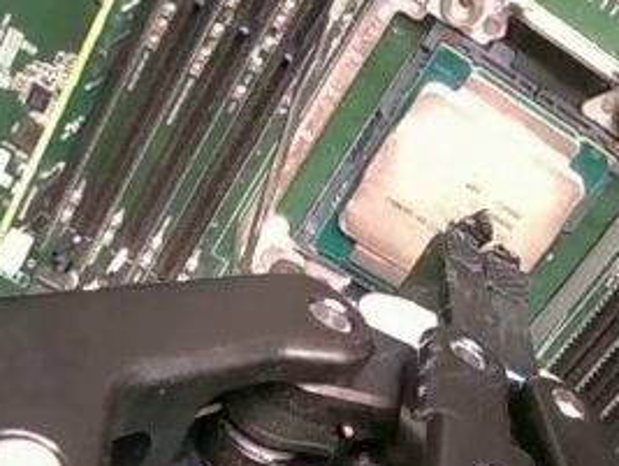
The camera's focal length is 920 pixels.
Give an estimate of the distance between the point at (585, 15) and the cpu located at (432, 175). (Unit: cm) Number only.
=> 4.5
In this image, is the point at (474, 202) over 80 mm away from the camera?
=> yes
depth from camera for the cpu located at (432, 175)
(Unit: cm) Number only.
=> 19.6
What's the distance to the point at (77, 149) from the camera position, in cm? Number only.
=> 20.5
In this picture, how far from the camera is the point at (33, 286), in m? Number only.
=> 0.225
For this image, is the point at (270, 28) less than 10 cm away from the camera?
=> no
